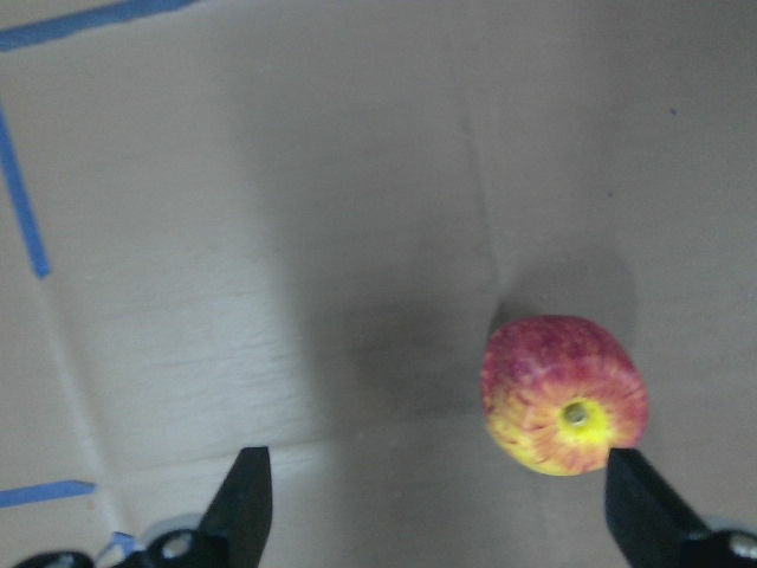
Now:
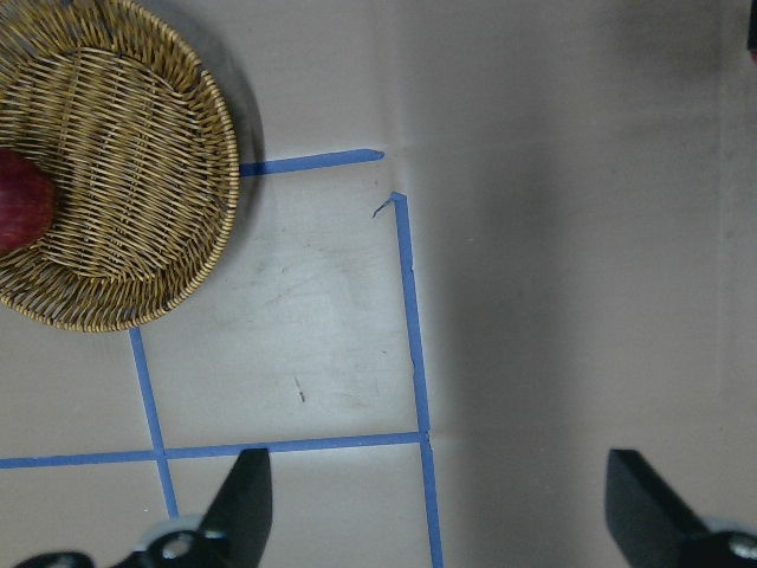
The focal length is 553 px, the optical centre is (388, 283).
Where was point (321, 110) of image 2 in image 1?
out of view
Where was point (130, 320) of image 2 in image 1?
out of view
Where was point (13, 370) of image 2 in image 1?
out of view
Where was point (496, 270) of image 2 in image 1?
out of view
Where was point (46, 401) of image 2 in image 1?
out of view
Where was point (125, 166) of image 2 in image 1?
out of view
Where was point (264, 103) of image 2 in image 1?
out of view
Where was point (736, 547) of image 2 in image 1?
on the gripper
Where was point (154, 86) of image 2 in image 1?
out of view
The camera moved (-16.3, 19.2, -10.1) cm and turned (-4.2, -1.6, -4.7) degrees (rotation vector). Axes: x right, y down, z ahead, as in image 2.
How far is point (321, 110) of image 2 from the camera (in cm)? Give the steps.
Match in image 1: out of view, so can't triangulate
Depth by eye ≈ 41.4 cm
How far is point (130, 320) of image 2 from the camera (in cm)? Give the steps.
Match in image 1: out of view, so can't triangulate
Depth by eye ≈ 42.0 cm
